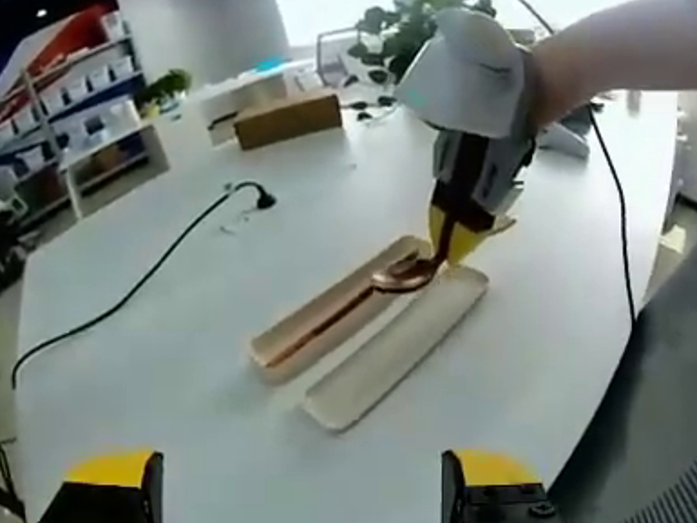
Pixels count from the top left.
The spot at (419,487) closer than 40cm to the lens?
yes
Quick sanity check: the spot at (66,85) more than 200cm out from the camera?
yes
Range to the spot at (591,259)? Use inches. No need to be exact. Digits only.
16
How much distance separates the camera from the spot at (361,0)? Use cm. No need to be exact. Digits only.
298
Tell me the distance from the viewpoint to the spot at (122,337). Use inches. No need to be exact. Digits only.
18
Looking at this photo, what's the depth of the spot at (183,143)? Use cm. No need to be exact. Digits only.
270
